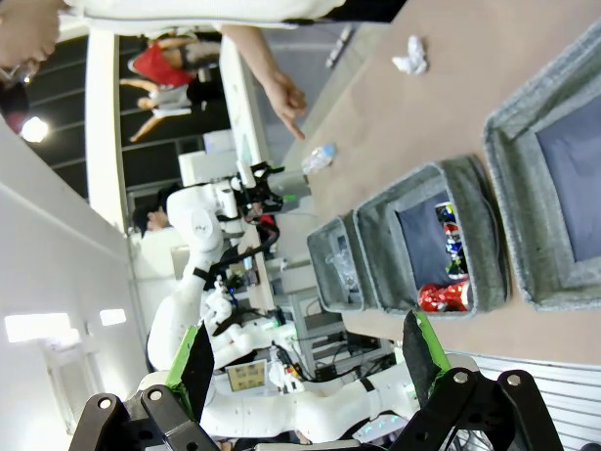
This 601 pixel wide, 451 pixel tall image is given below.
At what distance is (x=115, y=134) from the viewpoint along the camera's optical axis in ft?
16.410

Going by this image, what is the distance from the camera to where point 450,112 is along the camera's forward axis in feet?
1.629

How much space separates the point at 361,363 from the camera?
255.6 centimetres

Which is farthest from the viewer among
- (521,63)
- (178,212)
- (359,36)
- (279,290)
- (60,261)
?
(60,261)

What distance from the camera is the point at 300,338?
2.303 metres

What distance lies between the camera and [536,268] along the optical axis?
13.80 inches

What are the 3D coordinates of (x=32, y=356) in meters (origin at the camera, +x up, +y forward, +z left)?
(-0.959, 1.979, 1.977)

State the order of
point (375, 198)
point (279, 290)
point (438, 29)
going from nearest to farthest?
1. point (438, 29)
2. point (375, 198)
3. point (279, 290)

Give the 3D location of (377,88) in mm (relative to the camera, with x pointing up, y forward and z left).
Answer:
(274, 672, -155)

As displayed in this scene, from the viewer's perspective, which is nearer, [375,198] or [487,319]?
[487,319]

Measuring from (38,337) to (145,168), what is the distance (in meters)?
3.742

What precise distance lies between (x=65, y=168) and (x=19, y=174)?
99.36 inches

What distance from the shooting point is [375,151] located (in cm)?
73.6

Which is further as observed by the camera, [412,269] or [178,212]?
[178,212]

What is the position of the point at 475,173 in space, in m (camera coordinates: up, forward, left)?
(0.073, 0.454, -0.243)

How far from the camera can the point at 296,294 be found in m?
2.460

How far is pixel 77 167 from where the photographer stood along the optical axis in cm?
474.8

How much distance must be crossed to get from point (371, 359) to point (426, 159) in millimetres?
2346

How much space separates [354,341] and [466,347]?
227.7 centimetres

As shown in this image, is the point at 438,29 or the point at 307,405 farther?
the point at 307,405

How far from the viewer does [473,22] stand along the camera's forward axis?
0.398 meters

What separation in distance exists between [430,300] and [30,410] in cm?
259.1
